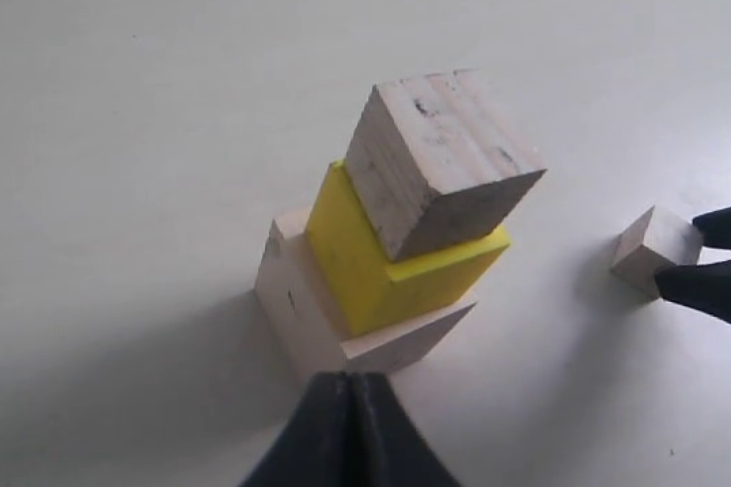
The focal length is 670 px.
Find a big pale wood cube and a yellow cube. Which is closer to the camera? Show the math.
Big pale wood cube: pixel (439, 169), depth ≈ 22.8 cm
Yellow cube: pixel (379, 294), depth ≈ 27.1 cm
Comparison: 22.8 < 27.1
Closer: big pale wood cube
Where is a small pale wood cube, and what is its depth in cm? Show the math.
Location: (659, 241)
Edges: (627, 281), (686, 221)
Apparent size = √((686 - 627)² + (281 - 221)²) = 84 px
Actual size ≈ 5.6 cm
Depth = focal length · actual size / apparent size = 670 · 5.6 / 84 = 44.7 cm
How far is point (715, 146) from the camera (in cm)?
56.7
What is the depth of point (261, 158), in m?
0.452
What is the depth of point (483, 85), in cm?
25.6
